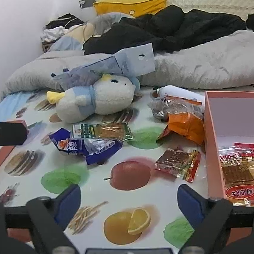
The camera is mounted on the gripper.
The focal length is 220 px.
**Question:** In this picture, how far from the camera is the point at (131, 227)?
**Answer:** roughly 0.337 metres

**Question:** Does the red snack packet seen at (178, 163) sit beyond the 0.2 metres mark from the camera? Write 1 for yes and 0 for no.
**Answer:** 1

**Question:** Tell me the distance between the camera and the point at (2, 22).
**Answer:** roughly 1.353 metres

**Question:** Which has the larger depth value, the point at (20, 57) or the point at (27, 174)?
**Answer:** the point at (20, 57)

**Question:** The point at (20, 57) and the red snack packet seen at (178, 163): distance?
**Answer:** roughly 1.685 metres

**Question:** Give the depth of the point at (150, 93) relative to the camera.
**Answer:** roughly 0.732 metres

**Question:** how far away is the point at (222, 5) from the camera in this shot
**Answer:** roughly 1.636 metres

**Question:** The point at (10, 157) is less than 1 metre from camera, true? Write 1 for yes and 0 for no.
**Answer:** 1

